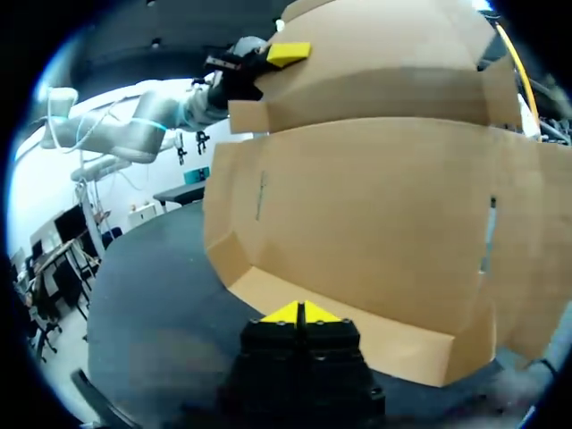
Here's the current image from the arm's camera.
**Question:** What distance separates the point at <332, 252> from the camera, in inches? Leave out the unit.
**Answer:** 5.2

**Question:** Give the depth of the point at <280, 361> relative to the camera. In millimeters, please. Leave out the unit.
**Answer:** 61

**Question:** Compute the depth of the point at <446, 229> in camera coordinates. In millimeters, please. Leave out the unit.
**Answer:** 80

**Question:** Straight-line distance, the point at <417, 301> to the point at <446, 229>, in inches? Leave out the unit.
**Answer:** 1.9

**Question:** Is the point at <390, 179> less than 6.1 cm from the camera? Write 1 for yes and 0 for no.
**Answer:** 0

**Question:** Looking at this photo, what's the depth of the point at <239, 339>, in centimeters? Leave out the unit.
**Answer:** 11.0

